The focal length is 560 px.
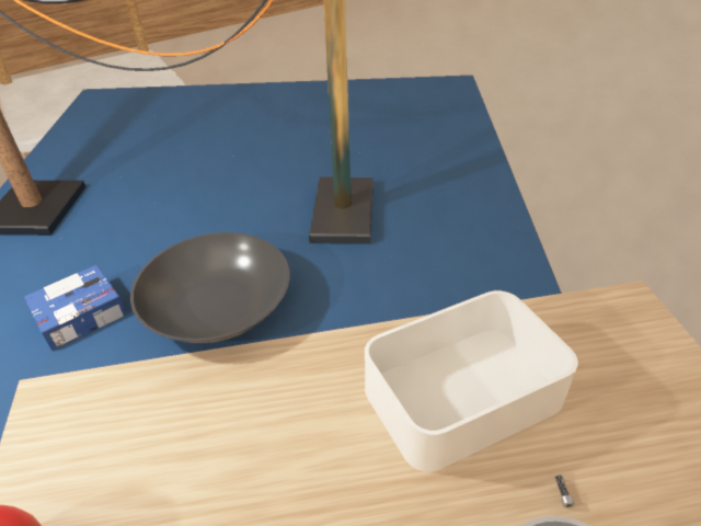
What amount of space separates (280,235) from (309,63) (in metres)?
2.243

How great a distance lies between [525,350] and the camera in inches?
21.10

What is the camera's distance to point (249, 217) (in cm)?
72.4

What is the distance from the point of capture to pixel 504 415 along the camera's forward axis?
450mm

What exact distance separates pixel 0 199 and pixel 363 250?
0.498 meters

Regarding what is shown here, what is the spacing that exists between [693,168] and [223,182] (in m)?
1.756

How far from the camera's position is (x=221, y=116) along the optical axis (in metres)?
0.944

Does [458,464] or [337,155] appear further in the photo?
[337,155]

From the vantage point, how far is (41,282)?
0.640 m

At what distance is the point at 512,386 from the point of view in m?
0.513

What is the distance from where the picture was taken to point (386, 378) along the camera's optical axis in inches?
20.55

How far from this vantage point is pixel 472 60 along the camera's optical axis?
8.794ft

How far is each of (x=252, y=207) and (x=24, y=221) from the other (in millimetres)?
289

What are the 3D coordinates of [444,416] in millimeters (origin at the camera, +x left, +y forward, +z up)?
(-81, 490, -133)

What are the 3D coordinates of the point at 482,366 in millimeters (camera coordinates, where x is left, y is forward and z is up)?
(-123, 530, -96)

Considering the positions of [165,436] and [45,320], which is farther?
[45,320]

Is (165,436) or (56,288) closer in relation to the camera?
(165,436)

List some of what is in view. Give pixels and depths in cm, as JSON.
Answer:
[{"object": "bin", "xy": [466, 378], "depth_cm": 52.0}, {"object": "bowl", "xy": [209, 287], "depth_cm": 61.9}, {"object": "box", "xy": [75, 307], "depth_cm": 56.7}, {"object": "bolt", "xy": [564, 492], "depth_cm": 43.4}]
